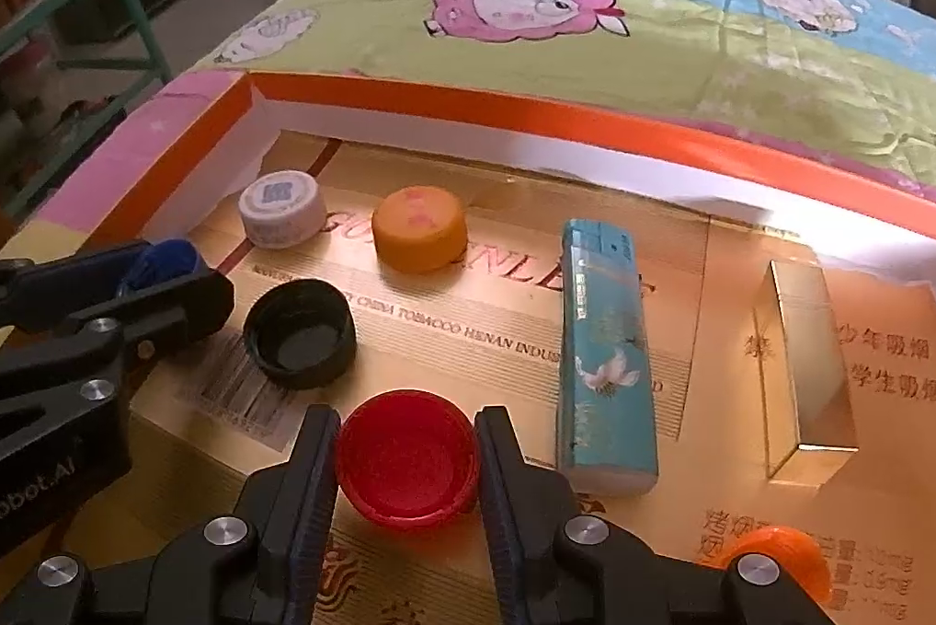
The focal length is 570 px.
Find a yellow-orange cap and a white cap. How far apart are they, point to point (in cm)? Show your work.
Yellow-orange cap: at (419, 226), depth ≈ 17.2 cm
White cap: at (282, 206), depth ≈ 18.6 cm
Offset in the image plane ≈ 4.6 cm
Depth offset = 18.6 - 17.2 = 1.4 cm
Distance = √(offset in the image plane² + depth offset²) = √(4.6² + 1.4²) = 4.8 cm
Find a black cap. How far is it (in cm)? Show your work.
Location: (300, 333)
Opposite edges: (246, 349), (353, 322)
Apparent size = √((353 - 246)² + (349 - 322)²) = 110 px
Physical size ≈ 3.0 cm
Depth = focal length · physical size / apparent size = 570 · 3.0 / 110 = 15.5 cm
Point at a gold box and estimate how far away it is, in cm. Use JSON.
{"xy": [807, 371], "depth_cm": 11.2}
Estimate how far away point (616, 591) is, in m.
0.061
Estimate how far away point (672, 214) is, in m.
0.176
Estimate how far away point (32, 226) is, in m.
0.231
